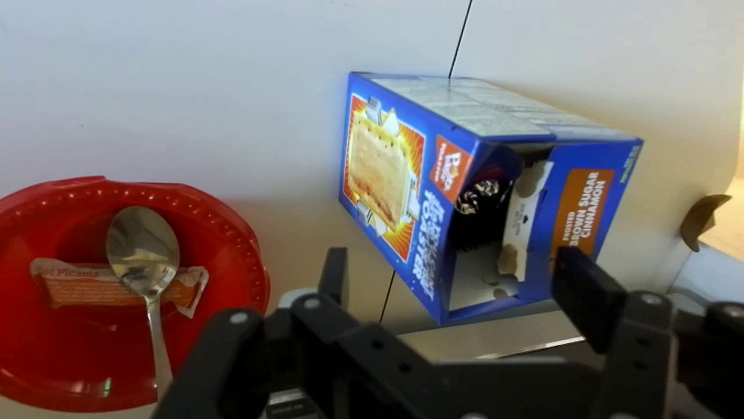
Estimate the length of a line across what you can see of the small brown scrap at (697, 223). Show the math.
True span ≈ 6.5 cm
Opposite edges: (685, 243), (715, 194)
Span in the image = √((715 - 685)² + (243 - 194)²) = 57 px
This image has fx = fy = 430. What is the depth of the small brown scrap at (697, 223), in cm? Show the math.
Depth = focal length × true span / span in the image = 430 × 6.5 / 57 = 49.0 cm
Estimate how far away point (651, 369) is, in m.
0.085
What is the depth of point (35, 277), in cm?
22.8
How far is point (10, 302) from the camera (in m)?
0.217
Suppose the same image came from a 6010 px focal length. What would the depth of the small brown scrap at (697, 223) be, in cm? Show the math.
Depth = focal length × true span / span in the image = 6010 × 6.5 / 57 = 685.4 cm
